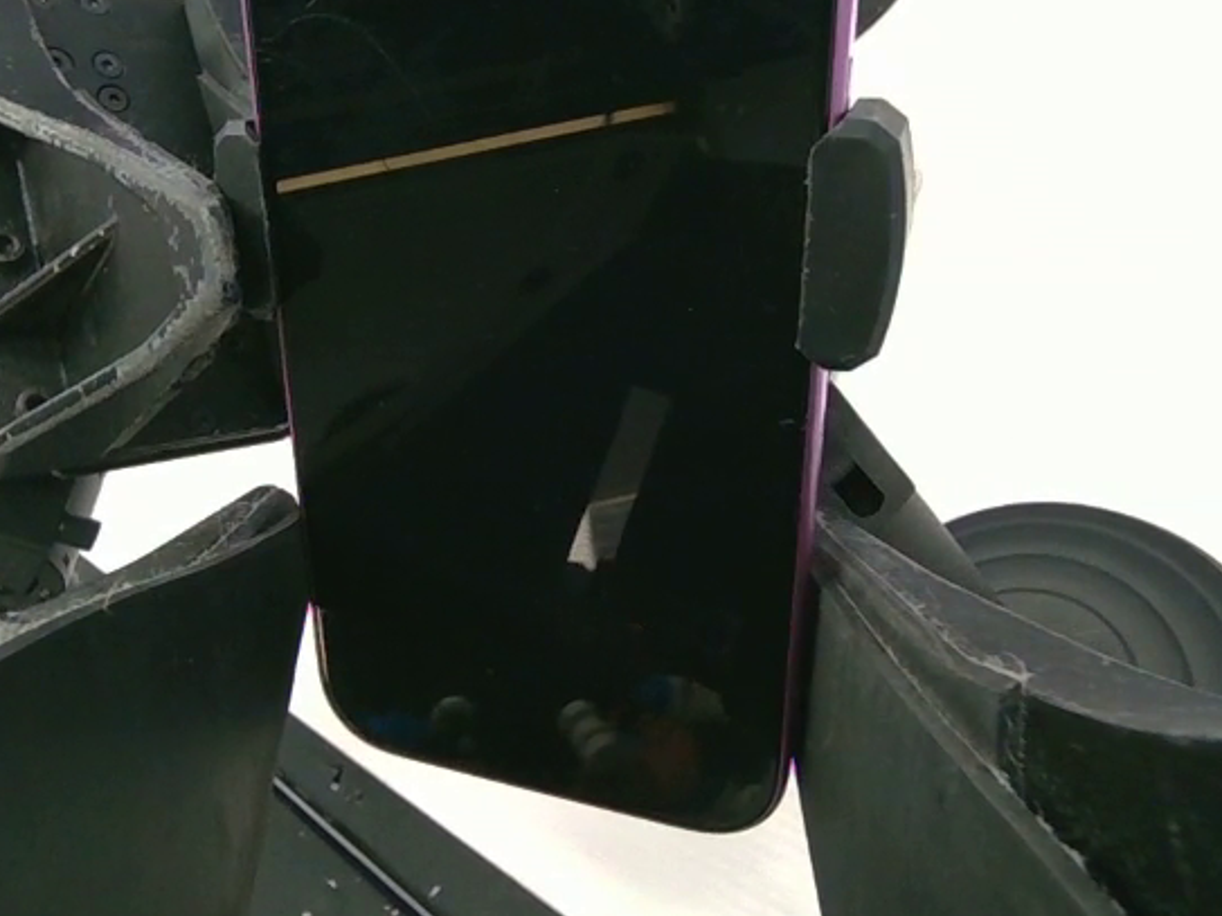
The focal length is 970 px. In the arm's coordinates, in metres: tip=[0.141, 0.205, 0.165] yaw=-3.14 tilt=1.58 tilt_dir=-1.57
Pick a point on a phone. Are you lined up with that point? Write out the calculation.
Phone: at (552, 39)
Going straight down, the gripper lands at: (932, 811)
Error right in the image ≈ 0.050 m (measured in the arm's xy plane; from this camera angle, the point appears left of the landing spot)
Error up in the image ≈ -0.002 m
Image right, in the arm's axes = (cos(yaw), sin(yaw)) = (cos(-3.14), sin(-3.14)) = (-1.000, -0.002)
Image up, in the arm's axes = (-sin(yaw), cos(yaw)) = (0.002, -1.000)
Move = error right * image right + error up * image up = 0.050 * (-1.000, -0.002) + (-0.002) * (0.002, -1.000) = (-0.050, 0.002) m
New position = tip + move = (0.141, 0.205) + (-0.050, 0.002) = (0.091, 0.207) m
Distance to move = sqrt((-0.050)^2 + 0.002^2) = 0.050 m
Lined up (within 0.02 m)? 0.050 >= 0.02, so no
